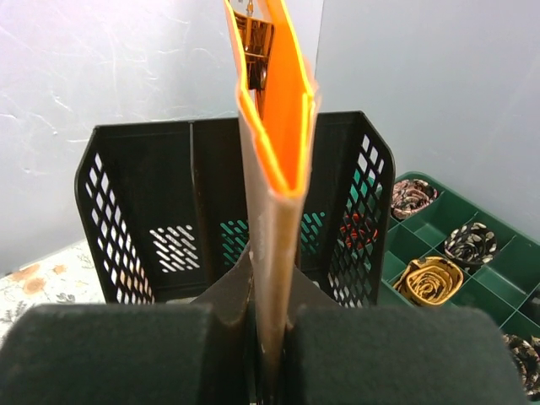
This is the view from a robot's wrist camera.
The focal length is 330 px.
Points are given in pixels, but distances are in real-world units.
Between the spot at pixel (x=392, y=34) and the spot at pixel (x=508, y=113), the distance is 22cm.
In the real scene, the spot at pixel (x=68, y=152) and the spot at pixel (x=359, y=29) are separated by 53cm, point to point.
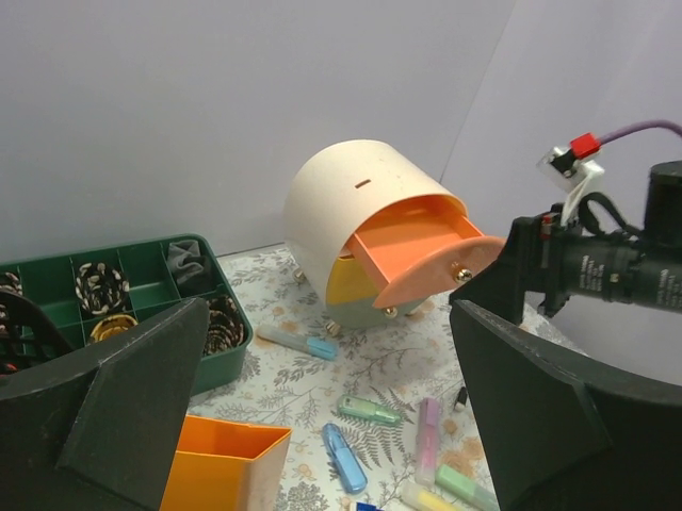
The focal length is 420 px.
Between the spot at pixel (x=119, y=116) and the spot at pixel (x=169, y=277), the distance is 22cm.
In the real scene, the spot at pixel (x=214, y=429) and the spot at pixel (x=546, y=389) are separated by 15cm, point to point.
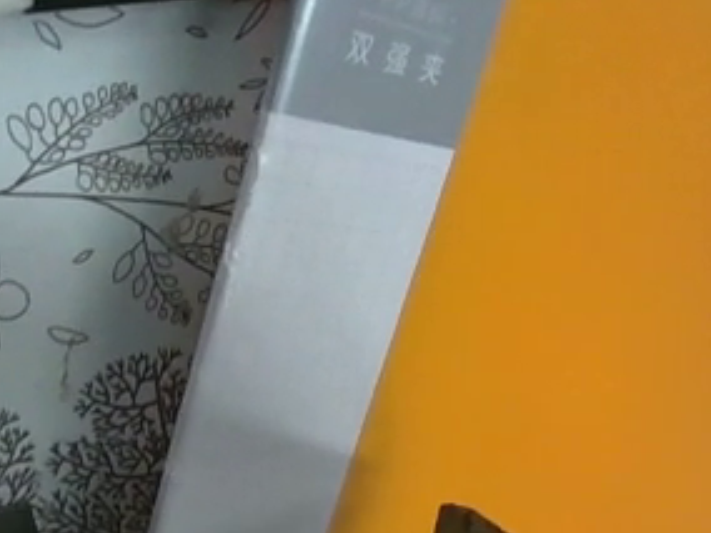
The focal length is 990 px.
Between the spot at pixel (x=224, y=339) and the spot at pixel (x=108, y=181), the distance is 3cm.
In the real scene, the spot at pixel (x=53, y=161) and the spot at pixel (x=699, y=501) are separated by 19cm, point to point.
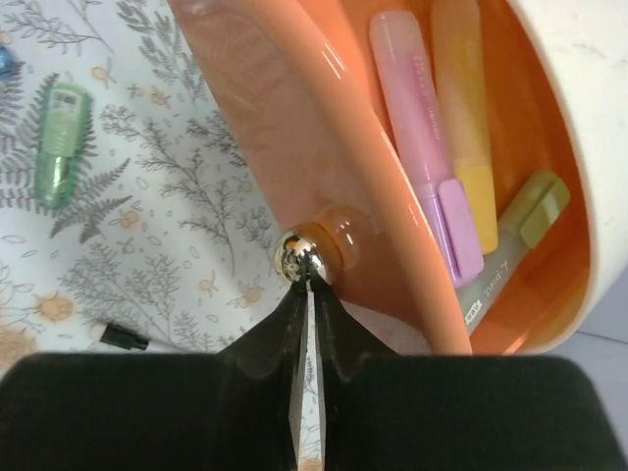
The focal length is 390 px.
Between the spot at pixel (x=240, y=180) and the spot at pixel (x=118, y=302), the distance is 14cm.
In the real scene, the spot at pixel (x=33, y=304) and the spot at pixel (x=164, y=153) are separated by 14cm, point to point.
